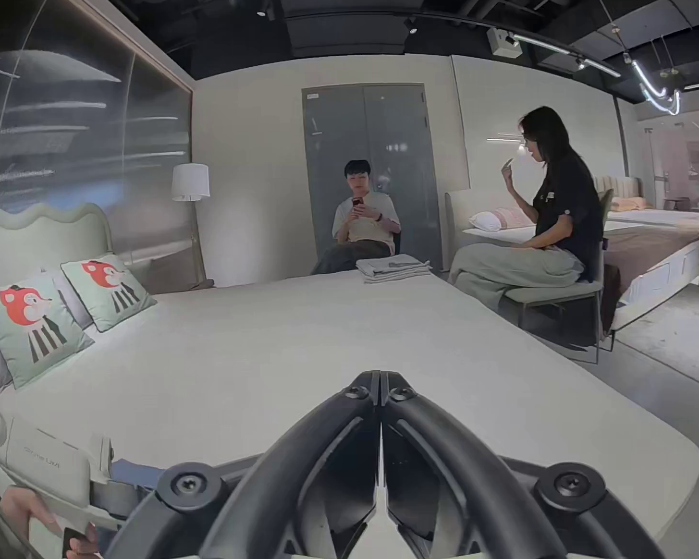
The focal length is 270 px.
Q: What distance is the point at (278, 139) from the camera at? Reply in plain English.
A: The z-distance from the camera to the point at (278, 139) is 271cm.
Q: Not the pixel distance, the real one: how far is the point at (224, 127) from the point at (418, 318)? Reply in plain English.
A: The straight-line distance between the point at (224, 127) and the point at (418, 318) is 312cm.
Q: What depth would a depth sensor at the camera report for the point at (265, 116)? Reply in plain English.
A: The point at (265, 116) is at a depth of 264cm.
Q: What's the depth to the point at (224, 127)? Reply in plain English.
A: The point at (224, 127) has a depth from the camera of 264cm.
